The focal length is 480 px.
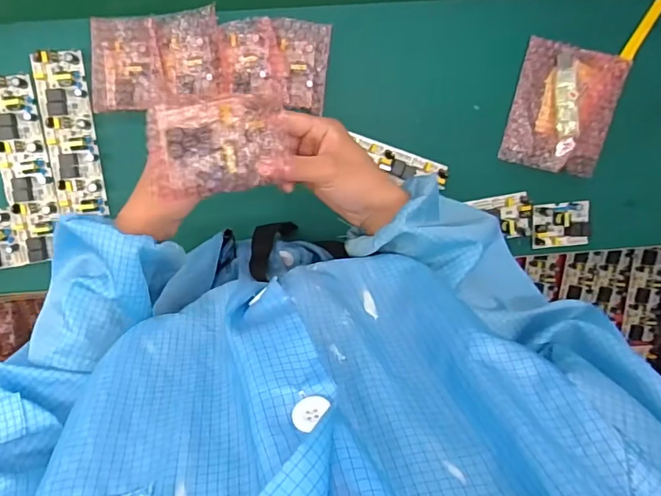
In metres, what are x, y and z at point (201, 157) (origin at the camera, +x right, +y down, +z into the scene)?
(-0.100, -0.070, 0.363)

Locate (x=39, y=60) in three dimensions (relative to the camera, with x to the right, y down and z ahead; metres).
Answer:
(-0.369, -0.239, 0.576)

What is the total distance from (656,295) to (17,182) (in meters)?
1.30

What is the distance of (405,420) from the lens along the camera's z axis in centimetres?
26.4

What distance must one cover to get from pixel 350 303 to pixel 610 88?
570 mm

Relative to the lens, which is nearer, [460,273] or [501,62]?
[460,273]

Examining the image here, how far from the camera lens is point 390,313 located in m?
0.36

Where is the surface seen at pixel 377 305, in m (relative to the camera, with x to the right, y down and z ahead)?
(0.035, 0.044, 0.367)

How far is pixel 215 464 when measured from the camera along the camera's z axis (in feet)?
0.82

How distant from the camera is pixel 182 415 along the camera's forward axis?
0.28 m

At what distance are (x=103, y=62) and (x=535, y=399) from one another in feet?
1.97

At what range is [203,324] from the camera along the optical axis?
365mm

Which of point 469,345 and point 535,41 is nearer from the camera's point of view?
point 469,345

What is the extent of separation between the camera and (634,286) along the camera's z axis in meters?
1.15

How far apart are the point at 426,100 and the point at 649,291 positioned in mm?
805

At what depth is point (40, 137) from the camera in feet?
1.95

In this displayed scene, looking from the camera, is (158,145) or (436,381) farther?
(158,145)

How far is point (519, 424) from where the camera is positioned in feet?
0.77

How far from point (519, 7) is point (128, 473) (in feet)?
2.37

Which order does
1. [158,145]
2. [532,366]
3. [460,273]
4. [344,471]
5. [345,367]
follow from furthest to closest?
[460,273] → [158,145] → [345,367] → [532,366] → [344,471]

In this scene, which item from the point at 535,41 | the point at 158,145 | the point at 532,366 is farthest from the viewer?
the point at 535,41

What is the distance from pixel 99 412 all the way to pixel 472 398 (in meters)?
0.22

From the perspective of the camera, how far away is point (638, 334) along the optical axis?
1163 mm
